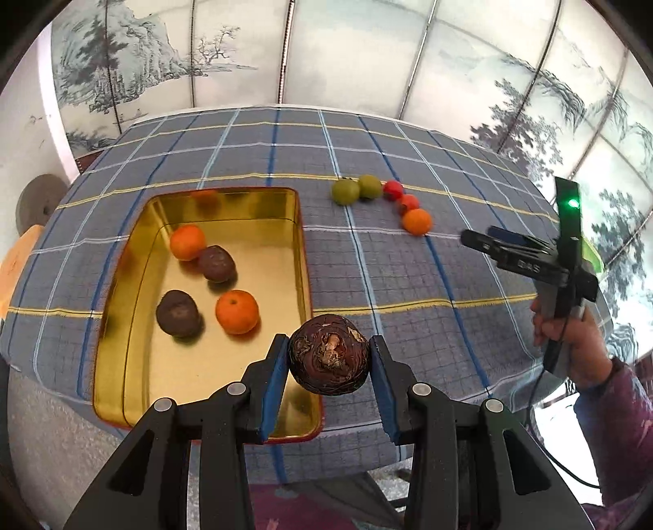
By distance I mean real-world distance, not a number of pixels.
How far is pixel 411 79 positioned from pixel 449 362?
101.6 centimetres

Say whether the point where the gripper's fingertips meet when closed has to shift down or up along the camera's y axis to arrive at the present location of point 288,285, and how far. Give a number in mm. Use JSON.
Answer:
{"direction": "up", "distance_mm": 25}

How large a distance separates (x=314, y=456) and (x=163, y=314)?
0.558ft

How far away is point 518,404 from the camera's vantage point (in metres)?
0.196

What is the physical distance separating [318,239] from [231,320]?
5.53 inches

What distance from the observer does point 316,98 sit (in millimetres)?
801

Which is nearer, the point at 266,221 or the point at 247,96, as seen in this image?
the point at 266,221

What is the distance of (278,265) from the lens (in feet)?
0.841

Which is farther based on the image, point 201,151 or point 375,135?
point 375,135

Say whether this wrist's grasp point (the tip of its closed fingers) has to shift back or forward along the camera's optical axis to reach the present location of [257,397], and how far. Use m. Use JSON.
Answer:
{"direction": "back", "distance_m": 0.059}

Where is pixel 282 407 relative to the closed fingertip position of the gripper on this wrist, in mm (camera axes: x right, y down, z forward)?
(-36, 73, 51)

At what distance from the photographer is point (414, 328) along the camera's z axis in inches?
9.32

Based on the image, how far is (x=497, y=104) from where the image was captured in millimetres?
681

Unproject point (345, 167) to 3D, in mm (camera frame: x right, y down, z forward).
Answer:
(31, -178, 386)

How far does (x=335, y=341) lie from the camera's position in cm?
10.1

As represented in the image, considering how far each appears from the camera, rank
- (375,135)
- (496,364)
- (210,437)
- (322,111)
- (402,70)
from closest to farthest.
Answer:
(210,437), (496,364), (375,135), (322,111), (402,70)

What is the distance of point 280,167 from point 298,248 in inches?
7.47

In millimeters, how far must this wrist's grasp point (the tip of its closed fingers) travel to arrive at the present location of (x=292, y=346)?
26

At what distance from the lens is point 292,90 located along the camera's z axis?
2.509 feet

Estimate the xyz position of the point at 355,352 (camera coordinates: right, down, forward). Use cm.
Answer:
(1.2, 3.2, 10.1)

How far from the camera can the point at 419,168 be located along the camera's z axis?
17.20 inches

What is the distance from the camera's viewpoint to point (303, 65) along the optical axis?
0.679 m

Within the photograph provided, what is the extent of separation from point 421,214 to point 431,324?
0.142m

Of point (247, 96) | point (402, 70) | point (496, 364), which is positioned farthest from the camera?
point (247, 96)

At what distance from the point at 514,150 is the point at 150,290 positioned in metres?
1.346

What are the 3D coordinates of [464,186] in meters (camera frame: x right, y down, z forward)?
(0.281, -0.183, 0.436)

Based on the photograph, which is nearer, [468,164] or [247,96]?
[468,164]
